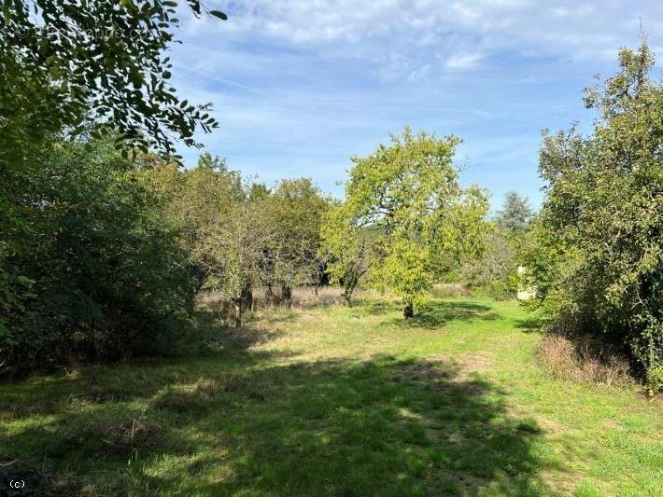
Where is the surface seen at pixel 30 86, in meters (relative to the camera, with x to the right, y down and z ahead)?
(-2.73, -1.48, 3.93)

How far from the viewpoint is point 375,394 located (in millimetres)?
10539

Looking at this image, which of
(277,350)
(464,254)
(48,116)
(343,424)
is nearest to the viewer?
(48,116)

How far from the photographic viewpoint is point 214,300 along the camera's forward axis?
26891mm

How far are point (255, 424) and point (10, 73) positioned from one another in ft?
23.6

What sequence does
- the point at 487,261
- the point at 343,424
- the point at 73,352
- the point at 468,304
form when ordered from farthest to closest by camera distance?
the point at 487,261 → the point at 468,304 → the point at 73,352 → the point at 343,424

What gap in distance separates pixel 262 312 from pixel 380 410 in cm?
1831

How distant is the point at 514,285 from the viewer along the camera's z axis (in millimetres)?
20234

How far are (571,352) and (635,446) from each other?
527cm

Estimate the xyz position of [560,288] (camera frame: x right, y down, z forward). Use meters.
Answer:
(7.47, 1.31, 14.09)

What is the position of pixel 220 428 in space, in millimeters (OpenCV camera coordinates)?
(-2170, 3535, 8484)

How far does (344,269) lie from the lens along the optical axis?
2292cm

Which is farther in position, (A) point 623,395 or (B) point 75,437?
(A) point 623,395

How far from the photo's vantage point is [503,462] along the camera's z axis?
697cm

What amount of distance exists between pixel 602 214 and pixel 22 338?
14.0m

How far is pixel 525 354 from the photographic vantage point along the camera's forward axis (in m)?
14.7

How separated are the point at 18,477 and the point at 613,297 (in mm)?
11282

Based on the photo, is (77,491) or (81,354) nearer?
(77,491)

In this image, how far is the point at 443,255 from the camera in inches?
794

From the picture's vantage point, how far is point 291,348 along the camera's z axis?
658 inches

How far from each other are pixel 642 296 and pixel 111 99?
11946 millimetres

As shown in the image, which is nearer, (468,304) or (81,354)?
(81,354)

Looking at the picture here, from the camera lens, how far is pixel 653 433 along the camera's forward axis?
8258 mm
